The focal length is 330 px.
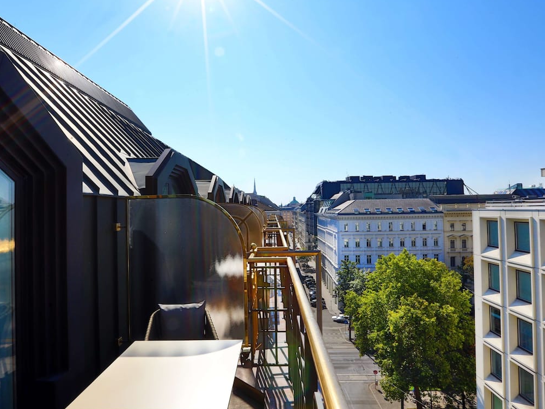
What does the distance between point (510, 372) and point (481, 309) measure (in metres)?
3.60

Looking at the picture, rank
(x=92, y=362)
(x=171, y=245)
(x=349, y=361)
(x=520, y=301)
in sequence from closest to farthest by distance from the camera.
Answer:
1. (x=92, y=362)
2. (x=171, y=245)
3. (x=520, y=301)
4. (x=349, y=361)

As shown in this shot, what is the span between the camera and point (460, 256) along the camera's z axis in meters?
51.1

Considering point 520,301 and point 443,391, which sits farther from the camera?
point 443,391

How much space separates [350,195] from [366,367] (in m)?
37.0

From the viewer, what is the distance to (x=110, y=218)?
4726 mm

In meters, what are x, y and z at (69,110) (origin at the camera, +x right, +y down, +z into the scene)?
(-4.55, -2.10, 7.19)

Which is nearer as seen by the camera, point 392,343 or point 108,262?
point 108,262

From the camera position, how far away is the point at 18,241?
3.29 metres

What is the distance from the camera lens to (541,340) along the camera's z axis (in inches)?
651

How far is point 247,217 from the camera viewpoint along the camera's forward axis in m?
10.2

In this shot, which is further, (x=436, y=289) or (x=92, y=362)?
(x=436, y=289)

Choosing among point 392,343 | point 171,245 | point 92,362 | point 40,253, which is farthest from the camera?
point 392,343

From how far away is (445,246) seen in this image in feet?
166

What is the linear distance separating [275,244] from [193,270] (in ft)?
29.6

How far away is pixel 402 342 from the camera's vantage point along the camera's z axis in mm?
23437

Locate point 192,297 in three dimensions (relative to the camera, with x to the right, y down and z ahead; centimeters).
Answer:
(-128, 148, 525)

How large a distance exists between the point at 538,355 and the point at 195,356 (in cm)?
2003

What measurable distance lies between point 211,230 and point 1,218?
292 cm

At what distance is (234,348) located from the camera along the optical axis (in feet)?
10.2

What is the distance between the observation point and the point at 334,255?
55.0 metres

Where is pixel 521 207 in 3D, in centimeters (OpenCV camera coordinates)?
(1293, 14, 1809)

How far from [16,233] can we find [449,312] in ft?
86.9
